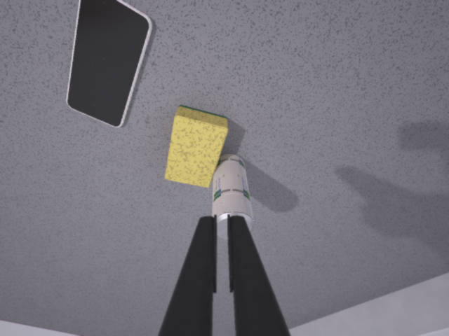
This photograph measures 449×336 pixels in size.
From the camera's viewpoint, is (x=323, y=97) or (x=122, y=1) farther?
(x=323, y=97)

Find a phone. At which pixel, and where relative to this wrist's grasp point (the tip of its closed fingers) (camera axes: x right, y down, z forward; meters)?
(106, 58), offset (-0.141, -0.160, 0.154)

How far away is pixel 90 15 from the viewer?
0.770 feet

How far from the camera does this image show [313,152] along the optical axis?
0.359 meters

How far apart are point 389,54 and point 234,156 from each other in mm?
242

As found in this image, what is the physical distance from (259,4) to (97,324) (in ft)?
3.495

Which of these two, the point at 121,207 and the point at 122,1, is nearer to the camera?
the point at 122,1

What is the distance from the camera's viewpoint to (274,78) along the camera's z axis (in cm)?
28.7

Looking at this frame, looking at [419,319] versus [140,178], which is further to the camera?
[419,319]

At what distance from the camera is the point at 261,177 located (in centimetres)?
38.7

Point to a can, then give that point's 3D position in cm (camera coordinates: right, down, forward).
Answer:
(230,193), at (0.9, 3.3, 27.6)

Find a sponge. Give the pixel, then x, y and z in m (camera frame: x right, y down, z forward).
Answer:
[195,146], at (-0.041, -0.031, 0.299)

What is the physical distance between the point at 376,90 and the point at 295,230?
31.4 centimetres

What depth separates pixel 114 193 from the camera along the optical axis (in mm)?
403

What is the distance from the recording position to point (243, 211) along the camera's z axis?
0.836 feet

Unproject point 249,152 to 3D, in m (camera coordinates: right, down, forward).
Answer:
(0.040, -0.026, 0.355)

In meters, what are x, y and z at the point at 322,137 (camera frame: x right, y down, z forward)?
(0.156, -0.050, 0.341)

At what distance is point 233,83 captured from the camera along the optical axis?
28.9cm

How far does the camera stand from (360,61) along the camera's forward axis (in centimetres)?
27.6

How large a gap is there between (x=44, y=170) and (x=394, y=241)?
2.480 ft
